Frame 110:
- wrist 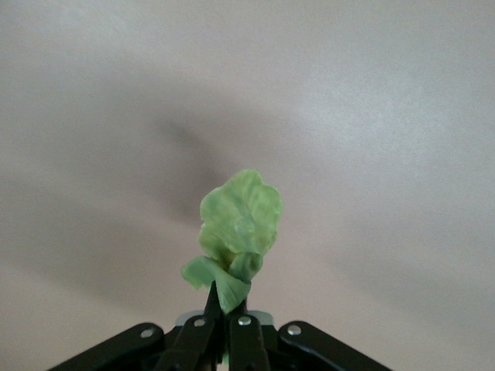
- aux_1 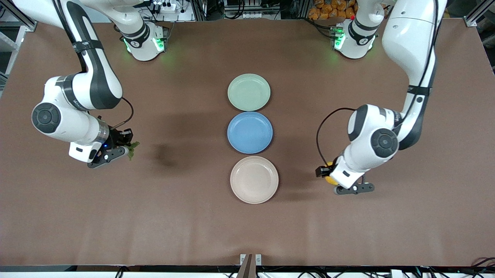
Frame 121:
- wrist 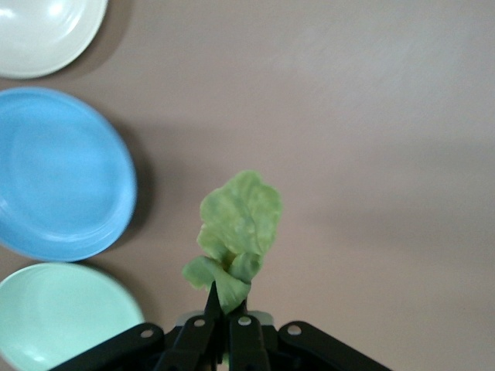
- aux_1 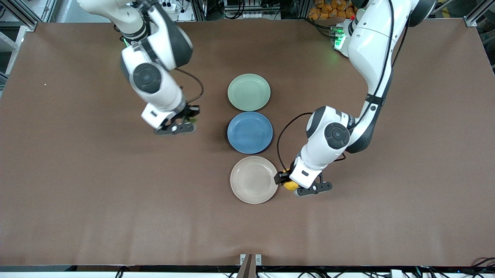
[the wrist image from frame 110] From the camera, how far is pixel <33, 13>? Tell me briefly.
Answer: Roughly 11.9 inches from the viewpoint.
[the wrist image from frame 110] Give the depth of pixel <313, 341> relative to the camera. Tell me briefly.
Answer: About 4.0 inches.
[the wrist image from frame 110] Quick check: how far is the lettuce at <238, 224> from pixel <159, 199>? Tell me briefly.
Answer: It's about 7.9 inches.
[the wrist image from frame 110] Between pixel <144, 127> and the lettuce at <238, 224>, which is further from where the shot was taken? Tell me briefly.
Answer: That would be pixel <144, 127>.
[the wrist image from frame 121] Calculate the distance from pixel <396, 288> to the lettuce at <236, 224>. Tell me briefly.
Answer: Just about 13.3 inches.
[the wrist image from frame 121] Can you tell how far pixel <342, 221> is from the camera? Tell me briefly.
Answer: That's 14.5 inches.
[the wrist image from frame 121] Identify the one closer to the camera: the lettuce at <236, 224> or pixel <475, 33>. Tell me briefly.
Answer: The lettuce at <236, 224> is closer.
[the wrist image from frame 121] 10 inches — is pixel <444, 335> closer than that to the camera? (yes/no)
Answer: no
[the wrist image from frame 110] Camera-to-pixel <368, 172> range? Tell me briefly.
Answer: That's 12.0 inches.
